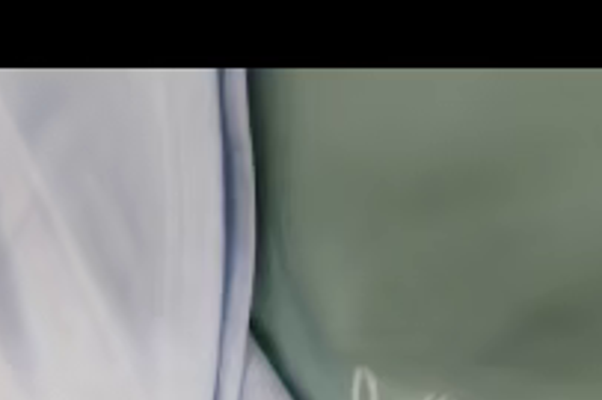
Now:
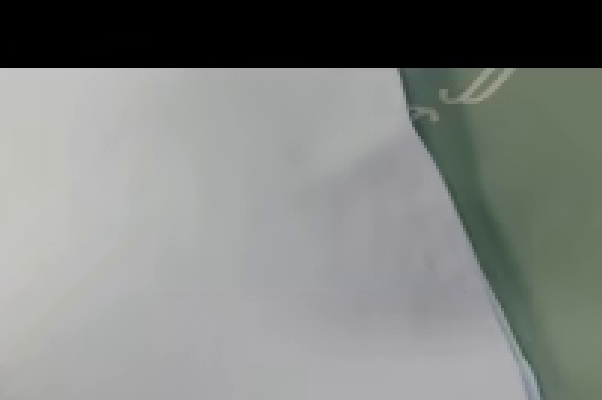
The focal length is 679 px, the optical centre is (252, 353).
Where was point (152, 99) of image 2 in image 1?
out of view
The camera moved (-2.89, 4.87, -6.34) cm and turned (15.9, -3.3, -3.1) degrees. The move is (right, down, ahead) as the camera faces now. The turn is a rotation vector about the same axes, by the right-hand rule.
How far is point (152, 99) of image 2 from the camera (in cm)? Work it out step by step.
Same point in image 1: out of view, so can't triangulate
Depth ≈ 30.8 cm
